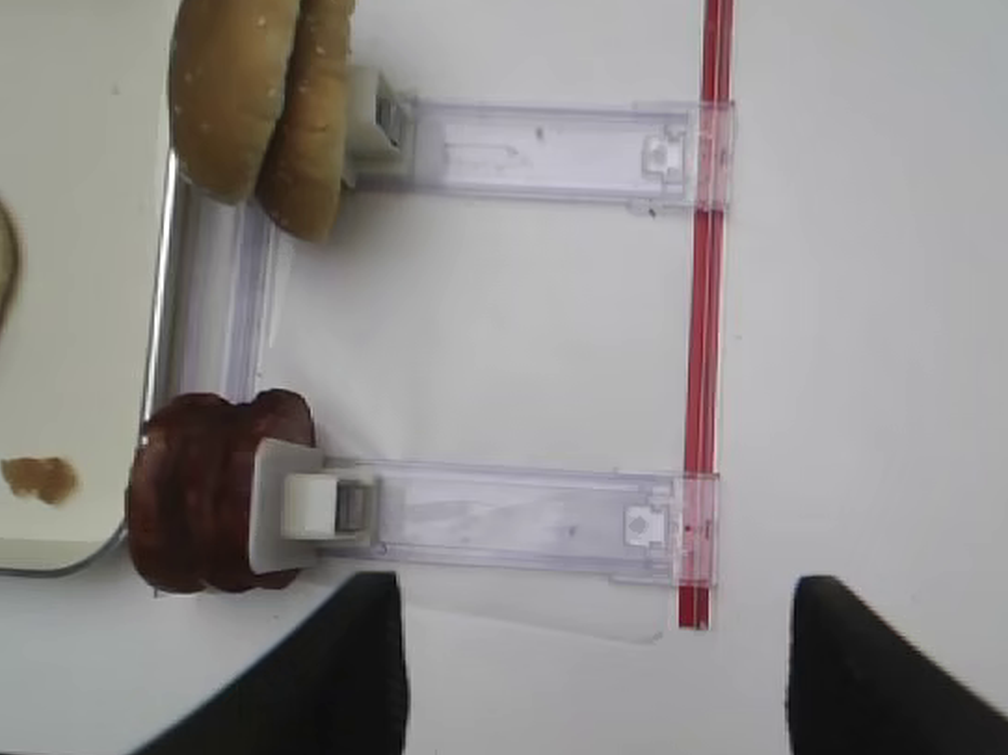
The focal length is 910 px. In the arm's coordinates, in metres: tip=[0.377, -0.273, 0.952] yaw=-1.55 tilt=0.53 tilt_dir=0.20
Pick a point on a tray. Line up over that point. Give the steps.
Tray: pixel (86, 175)
Spot straight below the gripper: (650, 571)
Error right in the image ~ -0.203 m
Error up in the image ~ 0.139 m
Image right, in the arm's axes = (cos(yaw), sin(yaw)) = (cos(-1.55), sin(-1.55)) = (0.021, -1.000)
Image up, in the arm's axes = (-sin(yaw), cos(yaw)) = (1.000, 0.021)
Move = error right * image right + error up * image up = -0.203 * (0.021, -1.000) + 0.139 * (1.000, 0.021) = (0.135, 0.206) m
New position = tip + move = (0.377, -0.273) + (0.135, 0.206) = (0.512, -0.067) m
Distance to move = sqrt(0.135**2 + 0.206**2) = 0.246 m
Lined up before the move (within 0.02 m)? 0.246 >= 0.02, so no
